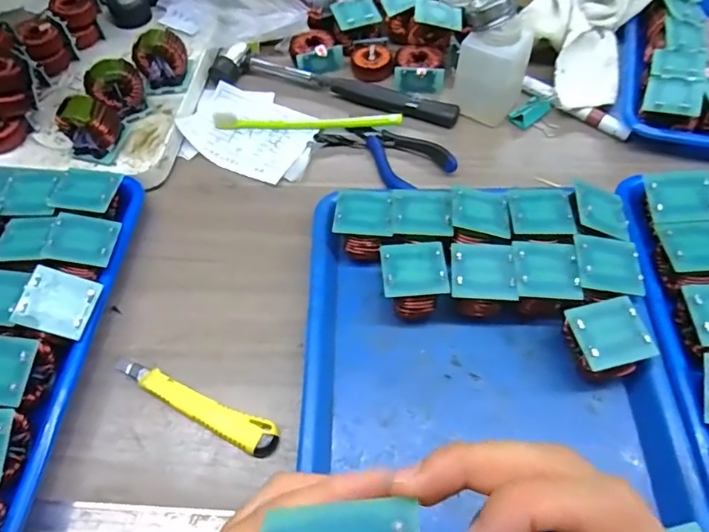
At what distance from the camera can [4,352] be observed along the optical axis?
0.358 metres

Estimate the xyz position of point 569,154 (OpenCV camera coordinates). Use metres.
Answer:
(0.211, -0.110, 0.506)

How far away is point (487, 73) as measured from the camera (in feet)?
1.597

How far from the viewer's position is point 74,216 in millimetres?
416

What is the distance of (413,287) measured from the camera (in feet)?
1.231

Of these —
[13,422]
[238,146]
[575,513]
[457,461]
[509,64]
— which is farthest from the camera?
[238,146]

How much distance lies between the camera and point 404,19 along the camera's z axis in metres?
0.570

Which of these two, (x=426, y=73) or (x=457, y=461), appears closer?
(x=457, y=461)

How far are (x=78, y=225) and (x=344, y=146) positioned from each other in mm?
254

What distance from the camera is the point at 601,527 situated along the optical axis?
0.109 meters

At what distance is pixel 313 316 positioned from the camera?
1.266ft

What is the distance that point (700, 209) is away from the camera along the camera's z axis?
400 mm

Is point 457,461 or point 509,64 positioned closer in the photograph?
point 457,461

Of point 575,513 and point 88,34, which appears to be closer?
point 575,513

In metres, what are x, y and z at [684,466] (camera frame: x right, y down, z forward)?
(0.205, 0.125, 0.321)

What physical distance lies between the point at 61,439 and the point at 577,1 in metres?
0.631

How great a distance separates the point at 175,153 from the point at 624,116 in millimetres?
440

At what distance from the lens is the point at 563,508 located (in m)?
0.113

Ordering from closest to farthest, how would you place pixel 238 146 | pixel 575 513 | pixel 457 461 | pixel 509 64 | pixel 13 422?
pixel 575 513 → pixel 457 461 → pixel 13 422 → pixel 509 64 → pixel 238 146

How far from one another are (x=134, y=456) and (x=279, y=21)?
0.440 m

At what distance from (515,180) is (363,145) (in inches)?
5.93

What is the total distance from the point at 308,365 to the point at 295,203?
0.578 ft

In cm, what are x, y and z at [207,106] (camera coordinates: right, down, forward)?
(-15.6, -16.9, 54.9)
